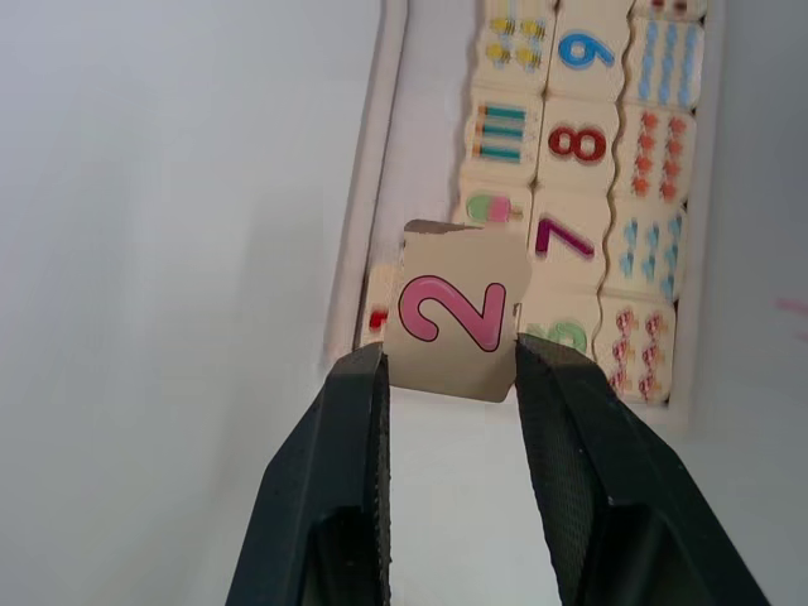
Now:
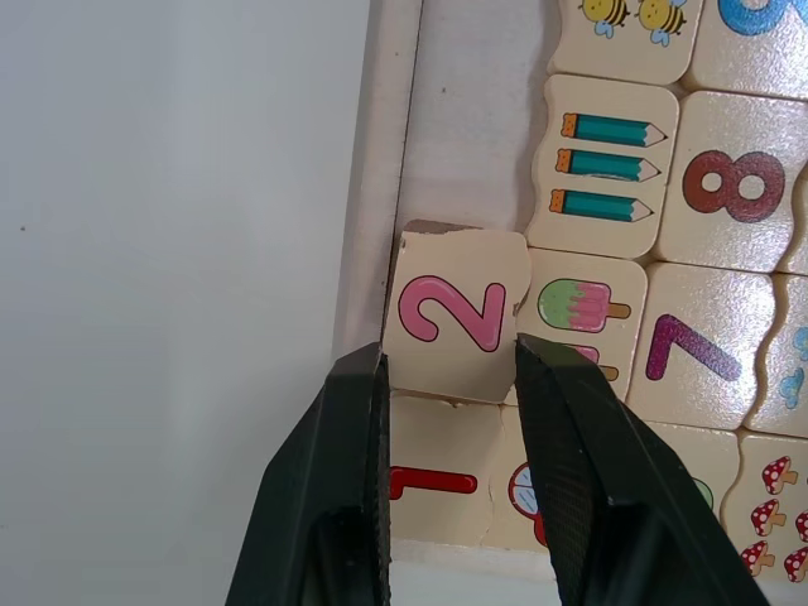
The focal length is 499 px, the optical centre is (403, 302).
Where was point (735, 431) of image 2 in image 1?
[595, 293]
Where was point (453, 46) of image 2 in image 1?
[418, 72]
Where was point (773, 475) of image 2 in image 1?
[623, 323]
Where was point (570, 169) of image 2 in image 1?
[483, 134]
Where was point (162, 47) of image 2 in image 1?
[259, 69]
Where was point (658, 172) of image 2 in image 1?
[533, 137]
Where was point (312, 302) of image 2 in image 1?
[332, 209]
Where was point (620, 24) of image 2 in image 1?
[507, 63]
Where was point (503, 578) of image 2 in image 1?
[449, 399]
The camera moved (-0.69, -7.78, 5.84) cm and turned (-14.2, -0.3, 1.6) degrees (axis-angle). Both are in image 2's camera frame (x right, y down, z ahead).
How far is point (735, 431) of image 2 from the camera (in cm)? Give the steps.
Match in image 1: (595, 293)
Lens distortion: small
Corrected for the turn = (595, 293) rotated by (14.2, 0.3, -1.6) degrees = (603, 160)
Shift in y = 160 − 431 = -271 px
Pixels from centre = 160 − 302 = -142 px
Depth = (focal length × move down − pixels from centre × move ahead) / shift = (499 × (-7.78) − (-142) × 5.84) / (-271) = (-3882.22 − (-829.28)) / (-271) = -3052.94 / (-271) = 11.3 cm
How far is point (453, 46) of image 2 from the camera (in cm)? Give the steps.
Match in image 1: (418, 72)
Lens distortion: small
Corrected for the turn = (418, 72) rotated by (14.2, 0.3, -1.6) degrees = (414, -102)
Shift in y = -102 − 46 = -148 px
Pixels from centre = -102 − 302 = -404 px
Depth = (focal length × move down − pixels from centre × move ahead) / shift = (499 × (-7.78) − (-404) × 5.84) / (-148) = (-3882.22 − (-2359.36)) / (-148) = -1522.86 / (-148) = 10.3 cm
